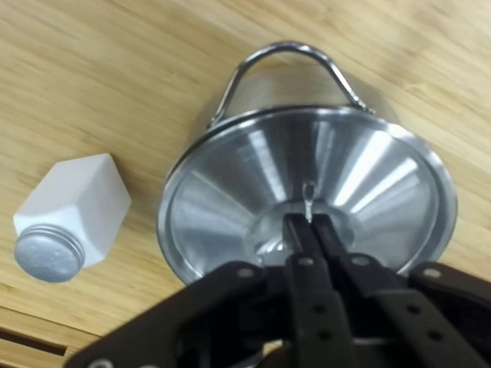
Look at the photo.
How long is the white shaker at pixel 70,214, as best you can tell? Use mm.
72 mm.
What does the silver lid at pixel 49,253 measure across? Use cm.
3.0 cm.
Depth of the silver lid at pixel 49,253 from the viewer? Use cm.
19.7 cm.
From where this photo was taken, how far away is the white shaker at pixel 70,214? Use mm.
200 mm.
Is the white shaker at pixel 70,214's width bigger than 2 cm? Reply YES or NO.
YES.
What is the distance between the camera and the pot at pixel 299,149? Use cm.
16.0 cm.
